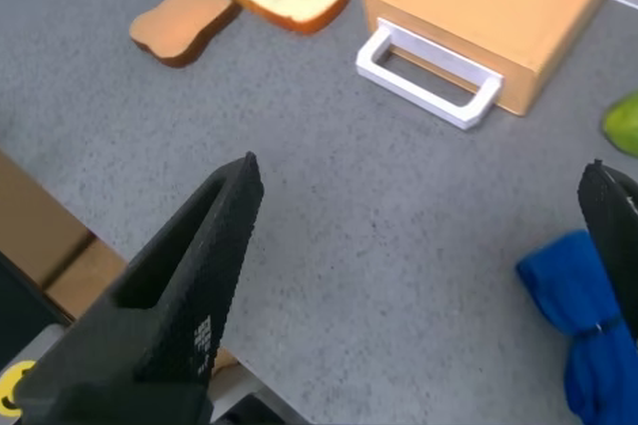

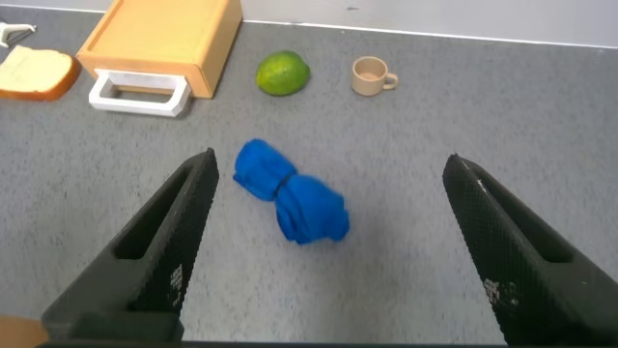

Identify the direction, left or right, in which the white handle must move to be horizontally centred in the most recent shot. Right
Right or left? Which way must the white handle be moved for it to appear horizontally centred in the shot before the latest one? Left
